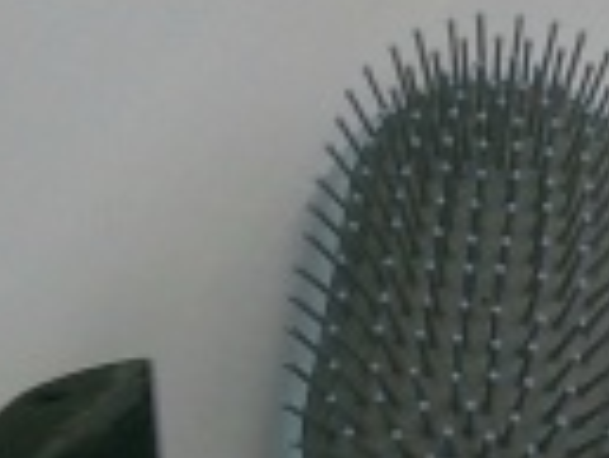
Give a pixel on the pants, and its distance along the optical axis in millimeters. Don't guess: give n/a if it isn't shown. n/a
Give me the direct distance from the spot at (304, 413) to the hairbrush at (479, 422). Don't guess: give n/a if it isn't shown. 34 mm.
